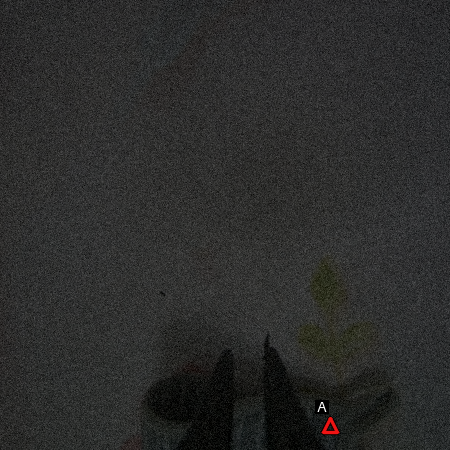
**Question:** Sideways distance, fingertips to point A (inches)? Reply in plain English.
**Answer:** The off-center distance of point A from the gripper centerline is 2 inches to the right.

